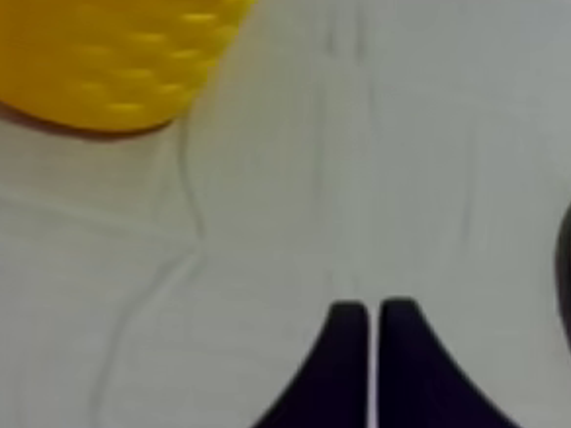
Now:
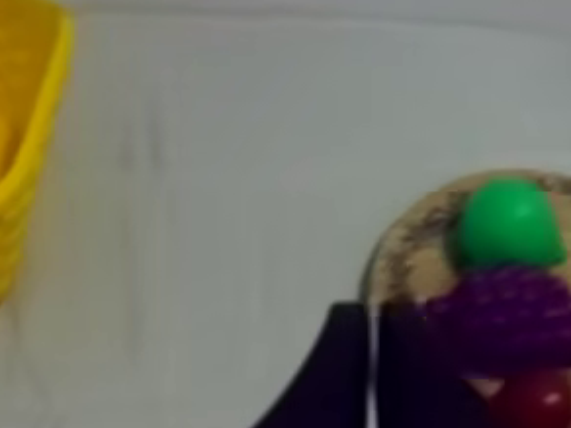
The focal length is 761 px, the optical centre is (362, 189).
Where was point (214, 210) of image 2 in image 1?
[417, 111]
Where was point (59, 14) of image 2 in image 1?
out of view
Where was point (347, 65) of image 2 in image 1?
[560, 32]
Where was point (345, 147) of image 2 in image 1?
[554, 99]
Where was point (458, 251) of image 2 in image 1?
out of view
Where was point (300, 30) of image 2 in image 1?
out of view
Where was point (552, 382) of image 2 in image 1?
out of view
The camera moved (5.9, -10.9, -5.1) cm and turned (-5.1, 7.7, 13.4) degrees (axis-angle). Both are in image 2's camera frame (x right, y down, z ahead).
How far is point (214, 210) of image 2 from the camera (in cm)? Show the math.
Same point in image 1: (417, 111)
Lens distortion: small
Without the rotation = (417, 111) rotated by (5.1, -7.7, -13.4) degrees = (288, 43)
Shift in y = 43 - 210 = -167 px
Pixels from centre = 43 - 189 = -146 px
Depth = (focal length * move down - pixels from centre * move ahead) / shift = (761 * (-10.9) - (-146) * (-5.1)) / (-167) = (-8294.9 - 744.6) / (-167) = -9039.5 / (-167) = 54.1 cm
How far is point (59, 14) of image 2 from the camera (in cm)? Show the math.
Same point in image 1: out of view, so can't triangulate
Depth by eye ~ 46.2 cm
